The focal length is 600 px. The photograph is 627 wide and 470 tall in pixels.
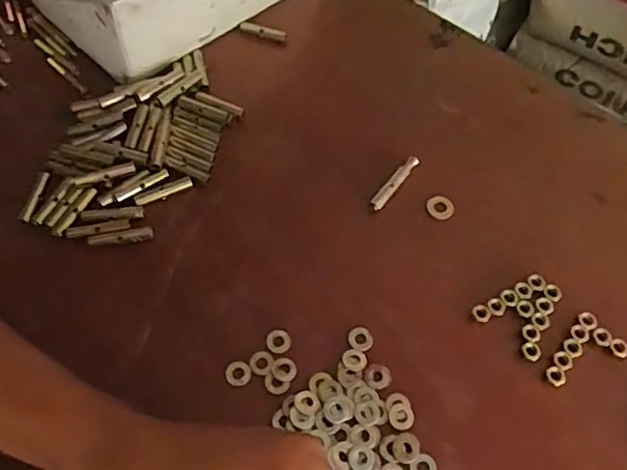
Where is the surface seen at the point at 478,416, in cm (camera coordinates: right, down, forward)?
(8.5, 9.4, 31.2)

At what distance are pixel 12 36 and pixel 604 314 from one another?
0.437 m

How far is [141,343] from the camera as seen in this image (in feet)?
1.064

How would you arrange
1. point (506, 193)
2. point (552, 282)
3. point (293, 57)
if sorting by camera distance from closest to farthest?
point (552, 282)
point (506, 193)
point (293, 57)

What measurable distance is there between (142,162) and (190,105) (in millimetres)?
55

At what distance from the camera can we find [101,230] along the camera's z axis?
355mm

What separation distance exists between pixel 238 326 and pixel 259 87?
186mm

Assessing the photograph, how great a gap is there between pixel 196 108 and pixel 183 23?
0.186 ft

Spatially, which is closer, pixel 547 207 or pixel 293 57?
pixel 547 207

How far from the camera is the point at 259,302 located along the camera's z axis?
34.2 centimetres

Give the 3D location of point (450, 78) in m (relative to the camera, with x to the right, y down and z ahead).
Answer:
(0.099, -0.114, 0.436)

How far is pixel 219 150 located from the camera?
0.388 metres

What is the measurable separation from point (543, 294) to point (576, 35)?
2.619 feet

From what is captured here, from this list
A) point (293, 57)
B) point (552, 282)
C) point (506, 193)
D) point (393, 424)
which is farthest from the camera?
point (293, 57)

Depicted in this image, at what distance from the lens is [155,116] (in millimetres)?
392

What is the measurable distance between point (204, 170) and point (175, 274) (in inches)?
2.80

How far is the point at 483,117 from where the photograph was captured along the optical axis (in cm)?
42.1

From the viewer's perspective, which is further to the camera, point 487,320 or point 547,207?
point 547,207

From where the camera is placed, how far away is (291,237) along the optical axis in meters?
0.368

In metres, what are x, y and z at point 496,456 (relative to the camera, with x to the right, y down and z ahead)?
(0.092, 0.111, 0.302)

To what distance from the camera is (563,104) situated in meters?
0.431

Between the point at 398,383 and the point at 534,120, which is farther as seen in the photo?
the point at 534,120

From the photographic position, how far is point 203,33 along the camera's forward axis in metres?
0.420
